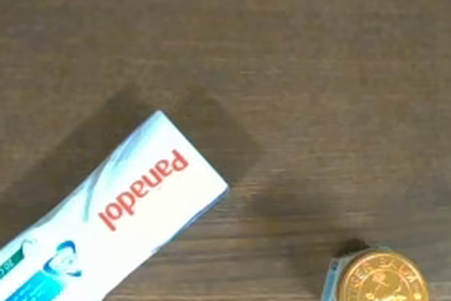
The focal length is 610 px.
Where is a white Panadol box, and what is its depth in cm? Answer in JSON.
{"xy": [42, 285], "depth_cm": 27.1}
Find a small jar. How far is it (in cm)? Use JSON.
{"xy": [374, 290], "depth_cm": 26.2}
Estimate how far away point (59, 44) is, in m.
0.325
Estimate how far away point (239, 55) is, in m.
0.330
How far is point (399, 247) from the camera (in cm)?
31.8
